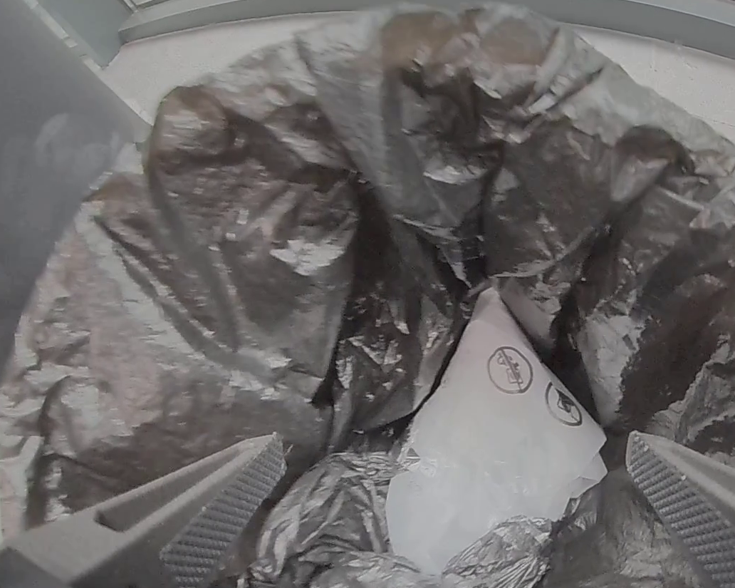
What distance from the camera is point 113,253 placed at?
0.100m

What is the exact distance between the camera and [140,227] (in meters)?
0.100

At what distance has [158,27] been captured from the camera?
656mm

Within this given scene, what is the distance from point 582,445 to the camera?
140 mm

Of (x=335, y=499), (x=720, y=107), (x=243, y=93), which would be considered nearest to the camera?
(x=243, y=93)

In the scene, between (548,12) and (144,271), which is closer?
(144,271)

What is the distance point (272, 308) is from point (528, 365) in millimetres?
110

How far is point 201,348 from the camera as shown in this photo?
10.8cm

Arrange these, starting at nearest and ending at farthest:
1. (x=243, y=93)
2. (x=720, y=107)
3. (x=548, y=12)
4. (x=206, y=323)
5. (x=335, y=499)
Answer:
(x=243, y=93), (x=206, y=323), (x=335, y=499), (x=720, y=107), (x=548, y=12)

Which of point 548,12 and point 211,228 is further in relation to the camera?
point 548,12

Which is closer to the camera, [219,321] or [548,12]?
[219,321]

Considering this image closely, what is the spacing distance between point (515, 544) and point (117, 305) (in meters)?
0.163

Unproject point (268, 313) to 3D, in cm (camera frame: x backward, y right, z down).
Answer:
(-12.0, -3.2, 0.7)

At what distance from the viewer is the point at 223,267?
0.111m

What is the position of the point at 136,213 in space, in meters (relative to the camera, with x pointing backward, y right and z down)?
(-0.099, -0.067, -0.021)

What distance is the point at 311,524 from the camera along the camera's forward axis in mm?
133

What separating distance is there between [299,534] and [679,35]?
552mm

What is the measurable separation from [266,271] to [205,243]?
0.020 m

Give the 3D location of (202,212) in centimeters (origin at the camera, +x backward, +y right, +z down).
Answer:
(-10.4, -4.8, -2.2)

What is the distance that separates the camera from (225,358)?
113 millimetres

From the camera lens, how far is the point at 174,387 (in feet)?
0.334

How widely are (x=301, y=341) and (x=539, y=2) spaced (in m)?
0.471

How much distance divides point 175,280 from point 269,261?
29 millimetres
